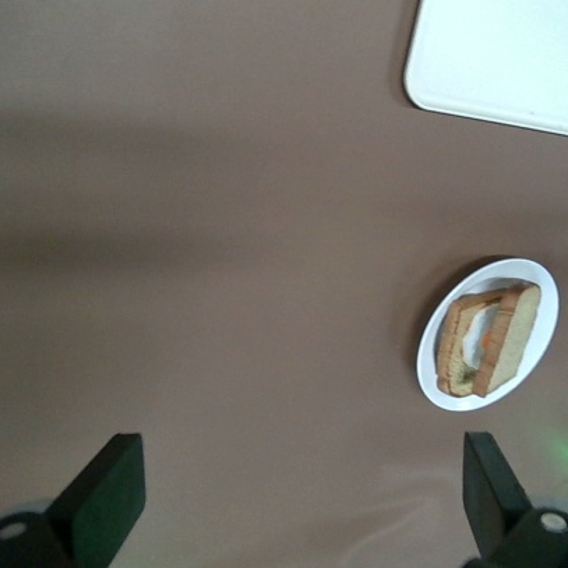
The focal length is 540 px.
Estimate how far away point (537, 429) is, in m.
0.889
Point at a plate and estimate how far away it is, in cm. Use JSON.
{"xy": [500, 274], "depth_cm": 67.8}
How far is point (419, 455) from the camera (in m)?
0.775
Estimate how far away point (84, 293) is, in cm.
48.1
